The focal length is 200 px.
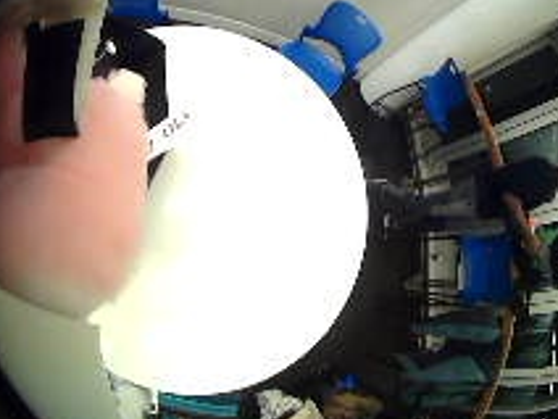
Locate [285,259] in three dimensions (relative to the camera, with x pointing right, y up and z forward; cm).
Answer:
(1.5, -13.0, 51.0)

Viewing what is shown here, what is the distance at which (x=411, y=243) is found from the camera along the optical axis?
186.8 centimetres

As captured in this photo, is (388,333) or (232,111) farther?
(388,333)

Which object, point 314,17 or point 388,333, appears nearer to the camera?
point 314,17

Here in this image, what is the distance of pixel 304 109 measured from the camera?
1.979ft

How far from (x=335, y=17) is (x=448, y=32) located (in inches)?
46.10

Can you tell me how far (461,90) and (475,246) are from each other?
110.8cm

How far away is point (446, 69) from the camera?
88.5 cm

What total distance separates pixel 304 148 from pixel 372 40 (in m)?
1.079

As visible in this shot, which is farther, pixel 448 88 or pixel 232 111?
pixel 448 88

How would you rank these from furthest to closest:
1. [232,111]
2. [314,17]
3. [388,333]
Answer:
[388,333], [314,17], [232,111]

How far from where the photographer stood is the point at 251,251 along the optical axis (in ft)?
1.582

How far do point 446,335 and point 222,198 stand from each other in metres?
1.492

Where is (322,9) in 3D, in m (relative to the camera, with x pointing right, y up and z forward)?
(0.324, 1.738, 1.142)

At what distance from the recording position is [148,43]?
0.604ft

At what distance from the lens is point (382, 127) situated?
78.15 inches

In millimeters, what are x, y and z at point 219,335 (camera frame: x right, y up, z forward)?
(-144, -298, 421)

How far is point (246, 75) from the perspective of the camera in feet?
1.751

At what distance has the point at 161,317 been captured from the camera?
38.0cm

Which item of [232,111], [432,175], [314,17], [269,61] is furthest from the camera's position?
[432,175]

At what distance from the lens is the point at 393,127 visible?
209.3cm

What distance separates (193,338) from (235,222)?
0.961 feet

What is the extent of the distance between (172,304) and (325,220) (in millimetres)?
451
